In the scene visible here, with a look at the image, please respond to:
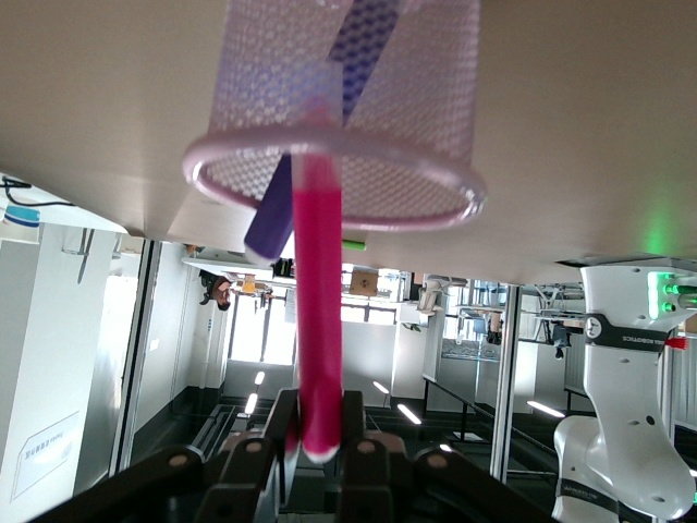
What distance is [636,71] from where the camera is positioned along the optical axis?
0.655ft

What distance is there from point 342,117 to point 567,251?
69.3 centimetres

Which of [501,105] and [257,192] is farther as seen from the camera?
[501,105]

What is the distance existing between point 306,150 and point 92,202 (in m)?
0.807

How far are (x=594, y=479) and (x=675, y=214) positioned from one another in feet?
1.638

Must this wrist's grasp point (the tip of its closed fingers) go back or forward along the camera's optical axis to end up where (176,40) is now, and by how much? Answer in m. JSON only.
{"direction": "forward", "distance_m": 0.056}

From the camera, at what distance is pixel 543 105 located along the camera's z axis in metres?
0.241

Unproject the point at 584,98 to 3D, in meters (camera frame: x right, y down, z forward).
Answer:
(0.128, -0.090, 0.229)

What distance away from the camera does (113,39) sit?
0.741ft

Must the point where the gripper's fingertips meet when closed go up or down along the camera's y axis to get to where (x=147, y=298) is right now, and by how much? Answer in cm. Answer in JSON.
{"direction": "down", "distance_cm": 4.3}

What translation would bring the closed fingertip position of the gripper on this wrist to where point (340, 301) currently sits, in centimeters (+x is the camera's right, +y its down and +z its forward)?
(0.7, -4.8, -3.3)

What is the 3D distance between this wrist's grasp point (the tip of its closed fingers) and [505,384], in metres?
1.478

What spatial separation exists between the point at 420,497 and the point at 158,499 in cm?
6.4

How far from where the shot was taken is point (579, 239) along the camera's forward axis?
585 mm

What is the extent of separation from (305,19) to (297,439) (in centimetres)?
13.0

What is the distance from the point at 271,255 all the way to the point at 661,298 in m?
0.765

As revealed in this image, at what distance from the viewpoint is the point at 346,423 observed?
0.134 meters

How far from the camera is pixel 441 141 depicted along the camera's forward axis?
104 mm

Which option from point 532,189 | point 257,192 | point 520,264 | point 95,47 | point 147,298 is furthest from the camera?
point 147,298

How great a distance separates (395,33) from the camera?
101mm

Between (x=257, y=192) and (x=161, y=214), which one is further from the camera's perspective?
(x=161, y=214)

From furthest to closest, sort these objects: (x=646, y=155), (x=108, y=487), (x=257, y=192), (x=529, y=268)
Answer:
(x=529, y=268) → (x=646, y=155) → (x=257, y=192) → (x=108, y=487)

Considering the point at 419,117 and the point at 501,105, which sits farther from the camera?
the point at 501,105

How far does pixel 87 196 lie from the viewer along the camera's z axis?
27.61 inches

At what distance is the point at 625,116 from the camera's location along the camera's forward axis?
242 millimetres

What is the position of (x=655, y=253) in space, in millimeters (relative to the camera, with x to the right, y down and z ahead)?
(457, -15, 628)

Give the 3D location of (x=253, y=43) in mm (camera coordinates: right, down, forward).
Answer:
(-25, -56, 107)
